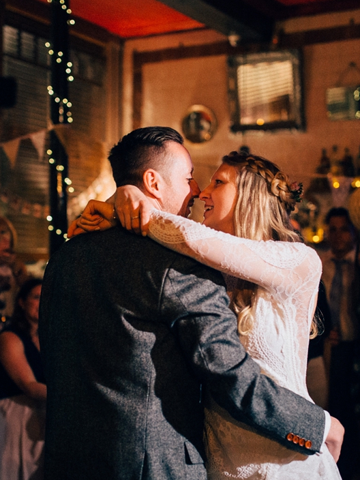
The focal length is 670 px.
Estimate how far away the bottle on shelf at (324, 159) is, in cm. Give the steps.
Opposite edges: (325, 149), (318, 174)
Actual size ≈ 27.8 cm
Apparent size = √((325 − 318)² + (174 − 149)²) = 26 px
Depth = focal length × actual size ÷ apparent size = 670 × 27.8 ÷ 26 = 716.4 cm
